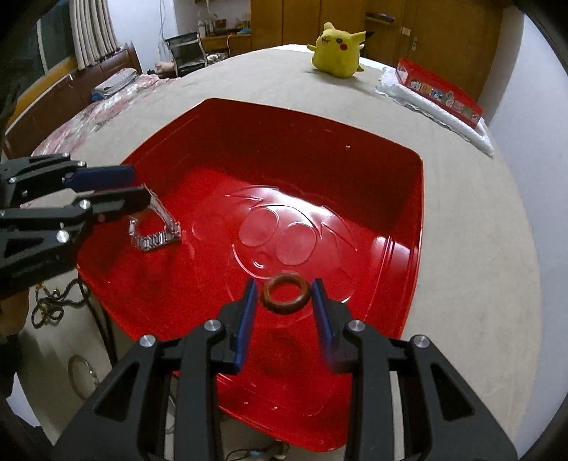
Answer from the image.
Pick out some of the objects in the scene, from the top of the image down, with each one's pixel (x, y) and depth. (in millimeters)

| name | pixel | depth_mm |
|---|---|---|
| white folded towel | [388, 84] | 400 |
| red plastic tray | [259, 192] | 222 |

